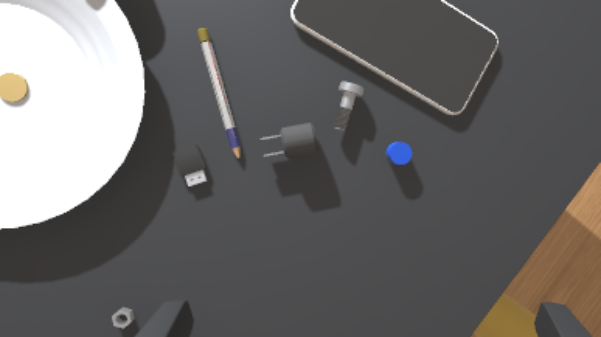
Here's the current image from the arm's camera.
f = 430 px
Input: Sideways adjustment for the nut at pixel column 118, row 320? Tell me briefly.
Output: 186mm left.
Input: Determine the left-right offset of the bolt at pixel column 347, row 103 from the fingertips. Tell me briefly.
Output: Just about 12mm left.
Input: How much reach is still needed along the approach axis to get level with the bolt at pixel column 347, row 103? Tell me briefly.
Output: Roughly 226mm ahead of the tips.
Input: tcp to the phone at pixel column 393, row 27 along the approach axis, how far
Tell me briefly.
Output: The phone at pixel column 393, row 27: 265mm.
